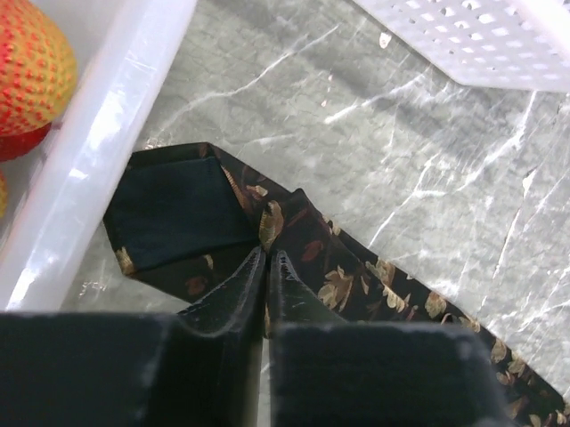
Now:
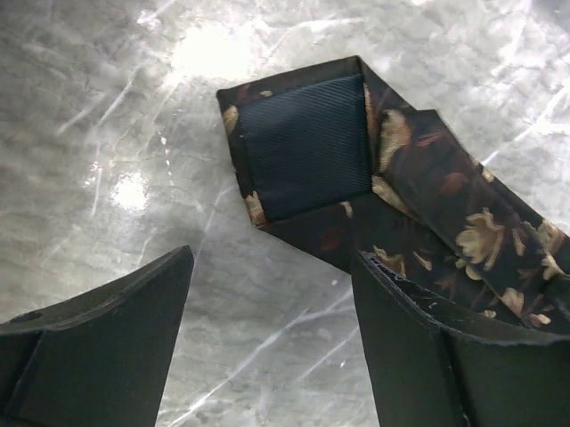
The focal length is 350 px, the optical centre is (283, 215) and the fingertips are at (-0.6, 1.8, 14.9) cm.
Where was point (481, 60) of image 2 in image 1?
[372, 154]
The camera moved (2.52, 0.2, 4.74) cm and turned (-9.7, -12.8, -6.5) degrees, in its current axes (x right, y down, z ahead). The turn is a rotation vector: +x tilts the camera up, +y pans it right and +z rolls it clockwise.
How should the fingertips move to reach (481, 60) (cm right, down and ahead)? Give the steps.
Same point in image 1: (372, 154)
Lens distortion: small, but the shift is too small to rely on once the turn is undone
Estimated depth ≈ 15.0 cm
Right of the camera ≈ 8.6 cm
Down from the camera ≈ -6.8 cm
Offset = (right, down, depth) - fingertips = (8.6, -6.8, 15.0) - (-0.6, 1.8, 14.9) = (9.2, -8.6, 0.1) cm
If I closed now, would that point be between the fingertips? no
